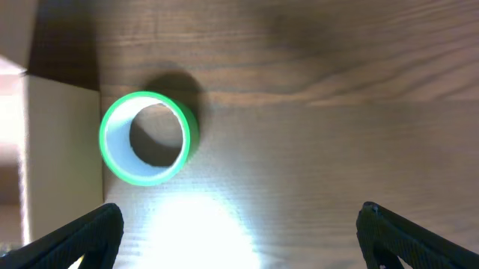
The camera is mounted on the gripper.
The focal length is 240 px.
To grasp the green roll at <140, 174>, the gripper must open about 8.9 centimetres.
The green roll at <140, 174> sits 24.5 centimetres from the camera.
